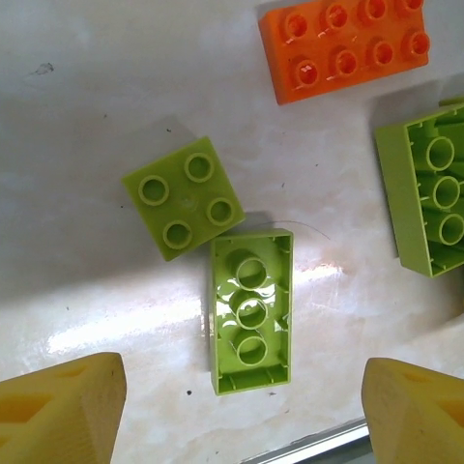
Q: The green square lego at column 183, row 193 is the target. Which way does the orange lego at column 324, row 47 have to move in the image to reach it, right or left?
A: left
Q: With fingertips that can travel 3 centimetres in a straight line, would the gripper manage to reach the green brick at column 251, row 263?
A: No.
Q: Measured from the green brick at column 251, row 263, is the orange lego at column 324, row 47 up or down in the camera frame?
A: up
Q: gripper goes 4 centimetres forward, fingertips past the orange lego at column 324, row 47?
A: No.
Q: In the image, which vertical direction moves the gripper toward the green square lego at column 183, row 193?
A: up
